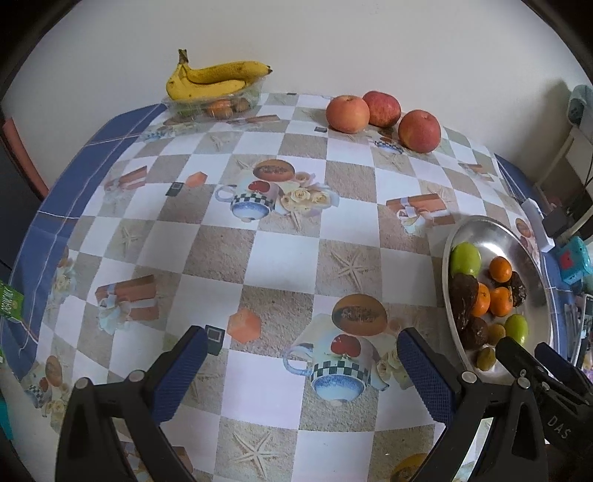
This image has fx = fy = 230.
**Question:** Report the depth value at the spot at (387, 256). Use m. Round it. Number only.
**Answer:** 0.23

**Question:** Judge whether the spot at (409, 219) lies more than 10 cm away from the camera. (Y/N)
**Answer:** Y.

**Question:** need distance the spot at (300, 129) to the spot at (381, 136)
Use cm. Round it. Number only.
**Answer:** 14

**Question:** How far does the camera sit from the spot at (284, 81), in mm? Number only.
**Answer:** 375

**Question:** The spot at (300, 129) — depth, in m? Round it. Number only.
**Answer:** 0.32

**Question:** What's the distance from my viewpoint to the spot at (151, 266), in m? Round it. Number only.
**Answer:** 0.21

